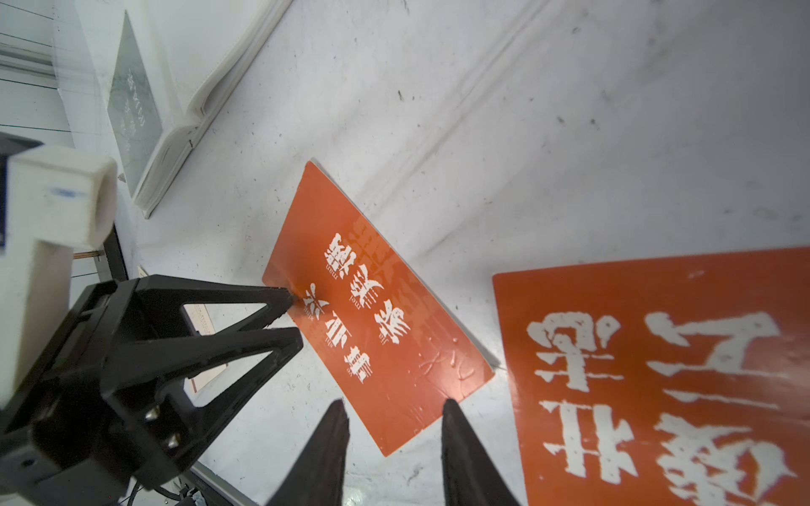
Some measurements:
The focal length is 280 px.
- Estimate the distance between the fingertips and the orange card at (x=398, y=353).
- 5.7 centimeters
